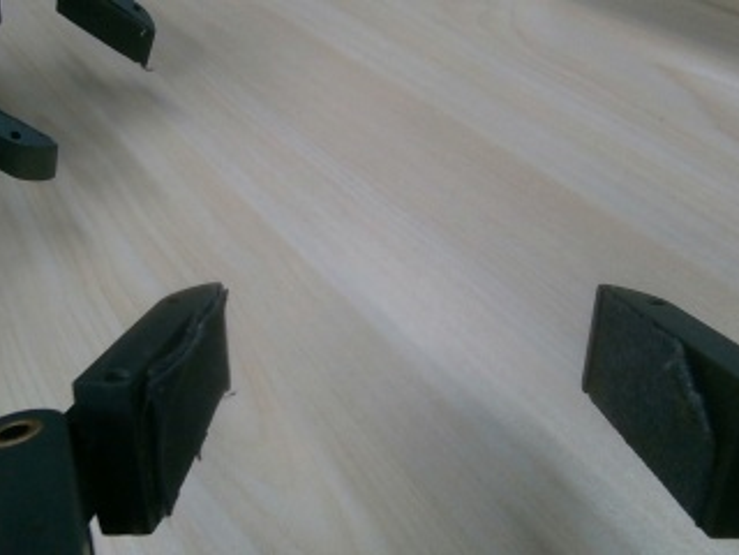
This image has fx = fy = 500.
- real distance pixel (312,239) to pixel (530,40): 5.0 inches
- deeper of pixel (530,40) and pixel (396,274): pixel (530,40)
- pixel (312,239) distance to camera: 6.9 inches
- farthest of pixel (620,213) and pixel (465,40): pixel (465,40)
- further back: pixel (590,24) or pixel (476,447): pixel (590,24)
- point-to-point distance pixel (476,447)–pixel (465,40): 6.7 inches
